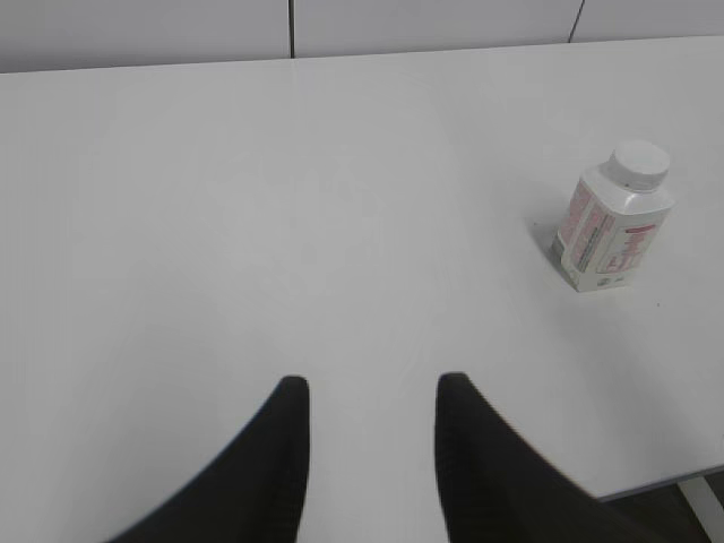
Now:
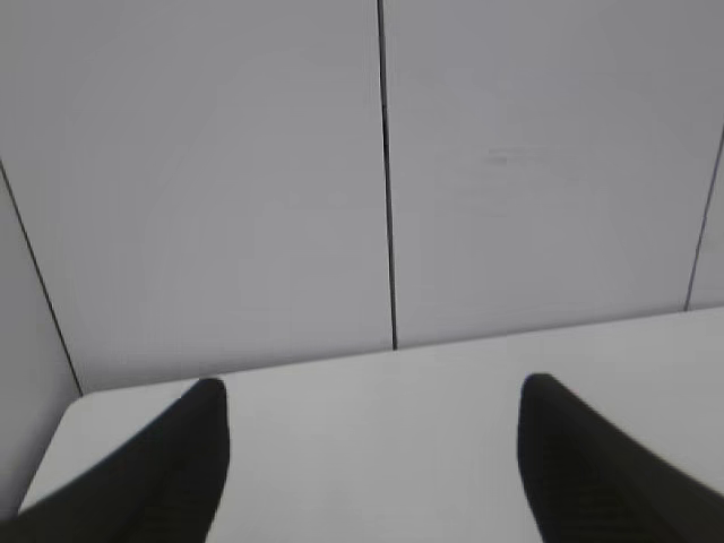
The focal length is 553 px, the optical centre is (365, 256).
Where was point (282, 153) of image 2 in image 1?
out of view
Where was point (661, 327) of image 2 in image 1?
[653, 54]
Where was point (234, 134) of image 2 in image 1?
out of view
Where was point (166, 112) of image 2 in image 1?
out of view
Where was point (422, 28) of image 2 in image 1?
out of view
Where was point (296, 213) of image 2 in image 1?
out of view
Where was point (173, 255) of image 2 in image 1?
out of view
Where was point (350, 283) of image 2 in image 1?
out of view
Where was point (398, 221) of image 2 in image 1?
out of view
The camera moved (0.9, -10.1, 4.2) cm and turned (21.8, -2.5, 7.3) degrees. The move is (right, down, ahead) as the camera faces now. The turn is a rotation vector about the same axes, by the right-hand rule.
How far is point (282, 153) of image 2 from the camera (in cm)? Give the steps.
Match in image 1: out of view, so can't triangulate
Depth by eye ≈ 50.1 cm
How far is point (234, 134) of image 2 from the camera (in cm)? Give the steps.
Match in image 1: out of view, so can't triangulate
Depth by eye ≈ 48.7 cm
